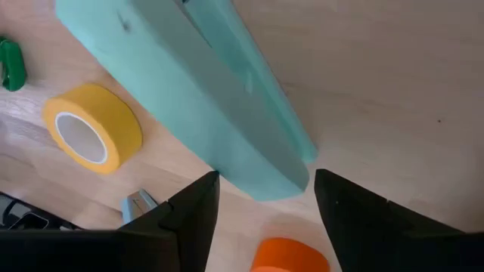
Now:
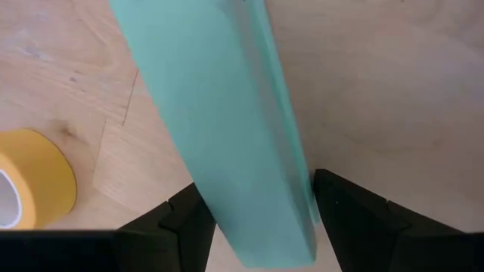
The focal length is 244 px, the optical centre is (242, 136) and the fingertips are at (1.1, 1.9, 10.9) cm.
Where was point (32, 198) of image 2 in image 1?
[113, 142]
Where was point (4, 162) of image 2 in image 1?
[83, 114]
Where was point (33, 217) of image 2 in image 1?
[116, 155]
